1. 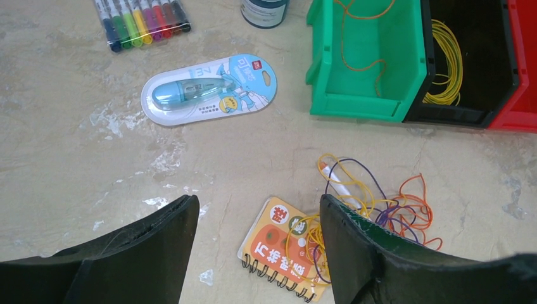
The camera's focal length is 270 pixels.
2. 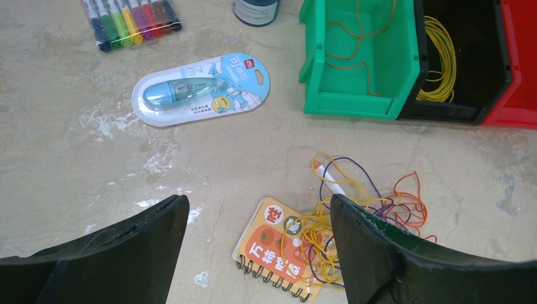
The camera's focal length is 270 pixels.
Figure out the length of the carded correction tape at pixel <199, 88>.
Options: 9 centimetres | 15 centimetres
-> 9 centimetres
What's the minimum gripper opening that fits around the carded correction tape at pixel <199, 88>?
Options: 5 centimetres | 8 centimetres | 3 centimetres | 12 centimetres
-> 3 centimetres
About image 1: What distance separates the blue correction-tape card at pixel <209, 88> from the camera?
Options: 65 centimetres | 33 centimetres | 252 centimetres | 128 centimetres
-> 33 centimetres
